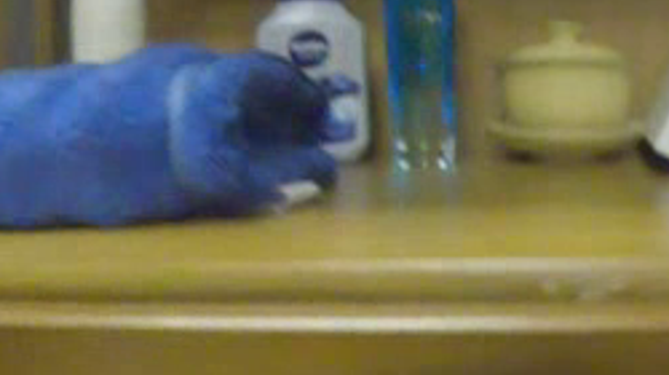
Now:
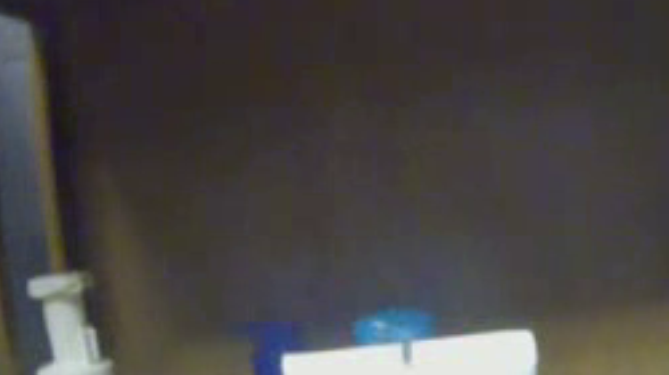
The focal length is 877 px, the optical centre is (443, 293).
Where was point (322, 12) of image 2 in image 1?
out of view
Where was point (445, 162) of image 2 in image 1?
out of view
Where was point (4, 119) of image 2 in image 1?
out of view
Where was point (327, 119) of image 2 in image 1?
out of view
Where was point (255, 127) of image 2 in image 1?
out of view
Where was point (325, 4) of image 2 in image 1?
out of view
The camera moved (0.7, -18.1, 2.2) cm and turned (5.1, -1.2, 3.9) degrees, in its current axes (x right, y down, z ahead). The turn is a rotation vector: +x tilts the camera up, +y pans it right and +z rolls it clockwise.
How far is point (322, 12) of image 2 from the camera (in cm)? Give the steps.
Match in image 1: out of view, so can't triangulate
Depth by eye ≈ 48.2 cm
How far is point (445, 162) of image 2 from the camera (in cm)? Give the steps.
Match in image 1: out of view, so can't triangulate
Depth by eye ≈ 48.9 cm
